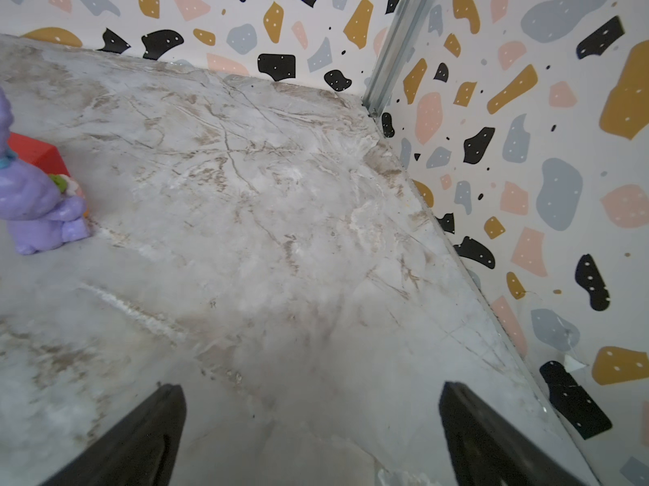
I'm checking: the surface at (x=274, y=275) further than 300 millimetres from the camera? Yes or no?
no
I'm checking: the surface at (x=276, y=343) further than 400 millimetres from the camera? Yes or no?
no
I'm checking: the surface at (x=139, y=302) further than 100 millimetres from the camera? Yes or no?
yes
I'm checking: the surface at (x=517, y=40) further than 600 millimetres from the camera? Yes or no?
no
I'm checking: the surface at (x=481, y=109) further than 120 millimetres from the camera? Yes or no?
yes
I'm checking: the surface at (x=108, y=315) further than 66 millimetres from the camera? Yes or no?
yes
